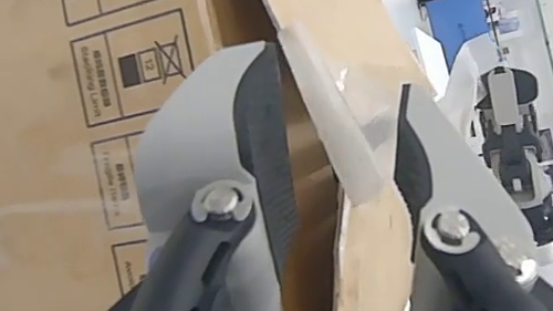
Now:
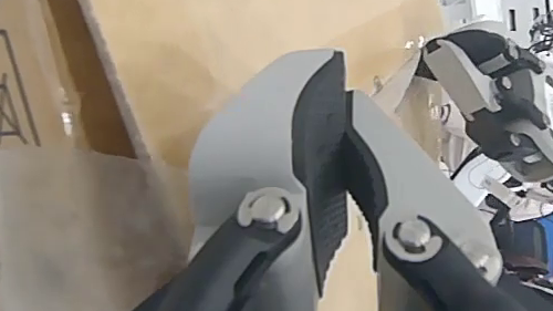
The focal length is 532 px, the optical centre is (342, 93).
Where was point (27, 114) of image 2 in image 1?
[189, 59]
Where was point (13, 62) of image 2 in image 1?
[184, 27]
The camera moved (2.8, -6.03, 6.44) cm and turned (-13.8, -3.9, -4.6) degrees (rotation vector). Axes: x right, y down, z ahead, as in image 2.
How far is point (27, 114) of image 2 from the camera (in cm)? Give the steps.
In image 1: (189, 59)
Lens distortion: too large to triangulate
Depth ≈ 10.4 cm
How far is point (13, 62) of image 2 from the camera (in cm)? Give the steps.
In image 1: (184, 27)
Lens distortion: too large to triangulate
Depth ≈ 10.2 cm
